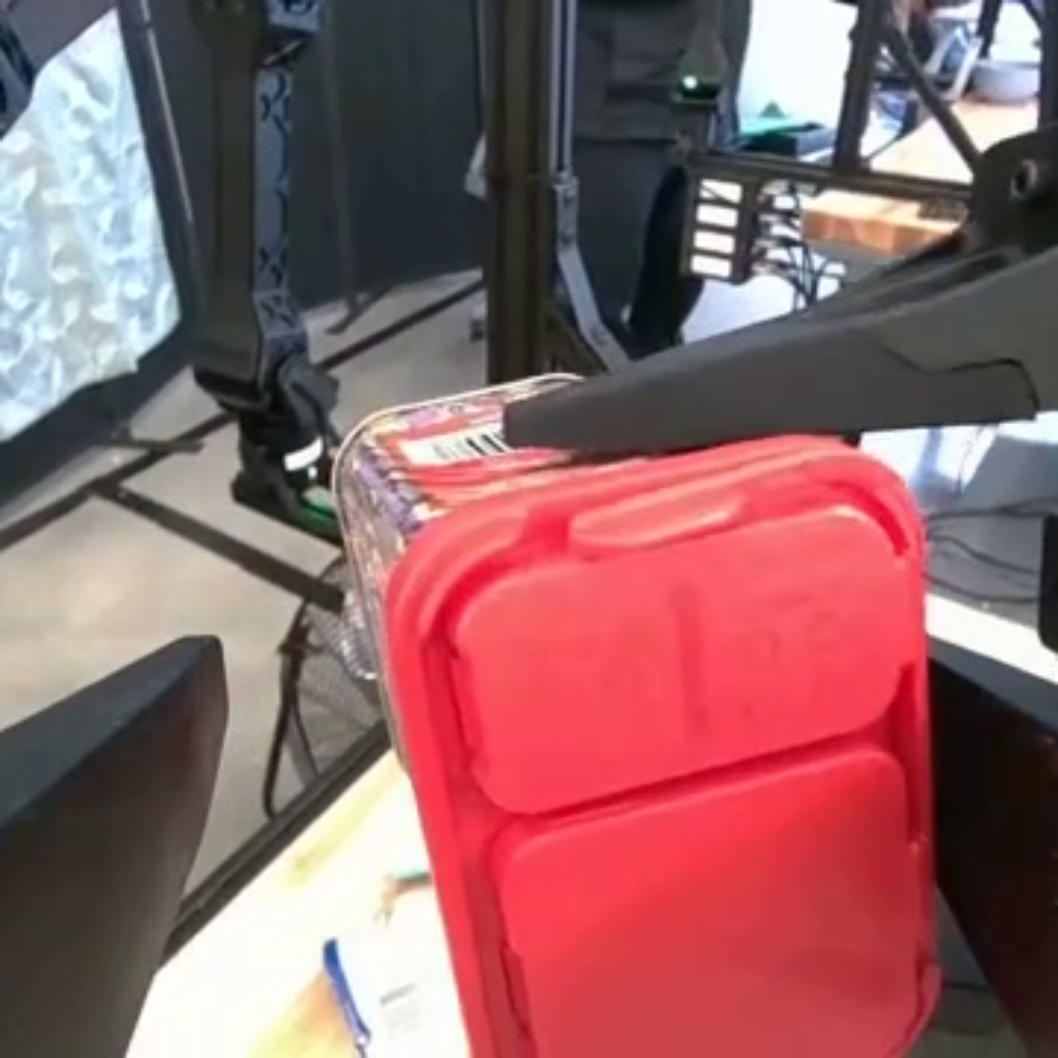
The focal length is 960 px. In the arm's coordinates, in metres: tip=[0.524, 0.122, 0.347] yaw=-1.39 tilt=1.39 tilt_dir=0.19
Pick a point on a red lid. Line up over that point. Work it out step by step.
Red lid: pixel (674, 733)
Spot straight below the gripper: (570, 689)
Error right in the picture ≈ 0.006 m
Error up in the picture ≈ -0.027 m
Picture right, in the arm's axes = (cos(yaw), sin(yaw)) = (cos(-1.39), sin(-1.39)) = (0.180, -0.984)
Picture up, in the arm's axes = (-sin(yaw), cos(yaw)) = (0.984, 0.180)
Move = error right · picture right + error up · picture up = 0.006 · (0.180, -0.984) + (-0.027) · (0.984, 0.180) = (-0.025, -0.011) m
Goal = tip + move = (0.524, 0.122) + (-0.025, -0.011) = (0.499, 0.111) m
Length of the move = √((-0.025)² + (-0.011)²) = 0.027 m
Lined up before the move (within 0.02 m)? 0.027 ≥ 0.02, so no
